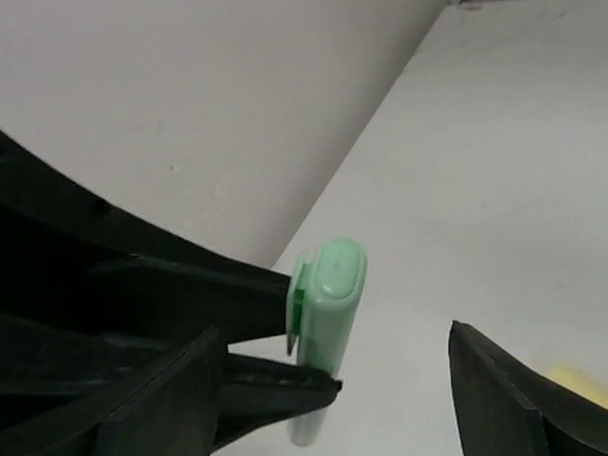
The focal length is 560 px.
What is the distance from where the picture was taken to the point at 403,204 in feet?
2.128

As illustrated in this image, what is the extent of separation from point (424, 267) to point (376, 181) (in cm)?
16.3

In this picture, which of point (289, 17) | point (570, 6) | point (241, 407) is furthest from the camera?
point (289, 17)

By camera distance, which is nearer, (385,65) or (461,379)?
(461,379)

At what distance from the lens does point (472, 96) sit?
0.671m

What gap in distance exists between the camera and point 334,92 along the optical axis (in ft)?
2.581

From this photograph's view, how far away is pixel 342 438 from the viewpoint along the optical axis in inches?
20.71

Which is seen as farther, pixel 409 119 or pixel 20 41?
pixel 409 119

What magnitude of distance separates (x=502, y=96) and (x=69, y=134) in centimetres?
47.9

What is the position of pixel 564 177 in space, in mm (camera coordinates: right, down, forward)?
(253, -50, 524)

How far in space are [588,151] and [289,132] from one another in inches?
15.07

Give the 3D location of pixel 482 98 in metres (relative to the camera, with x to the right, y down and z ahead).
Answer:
(0.214, -0.155, 0.660)

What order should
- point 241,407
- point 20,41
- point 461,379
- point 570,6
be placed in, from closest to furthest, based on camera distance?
point 461,379 < point 241,407 < point 20,41 < point 570,6

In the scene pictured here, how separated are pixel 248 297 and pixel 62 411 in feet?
0.295

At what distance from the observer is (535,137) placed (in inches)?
22.60

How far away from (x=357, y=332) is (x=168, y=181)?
0.948ft

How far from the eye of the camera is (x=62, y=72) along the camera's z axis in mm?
603

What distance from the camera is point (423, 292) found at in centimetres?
55.8

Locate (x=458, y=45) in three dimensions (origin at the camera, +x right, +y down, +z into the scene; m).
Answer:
(0.208, -0.243, 0.746)

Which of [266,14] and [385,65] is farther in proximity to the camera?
[385,65]

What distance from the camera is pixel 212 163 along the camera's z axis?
71.1 centimetres

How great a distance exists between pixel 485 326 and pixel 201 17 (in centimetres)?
46.9

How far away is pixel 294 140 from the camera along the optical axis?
30.25 inches
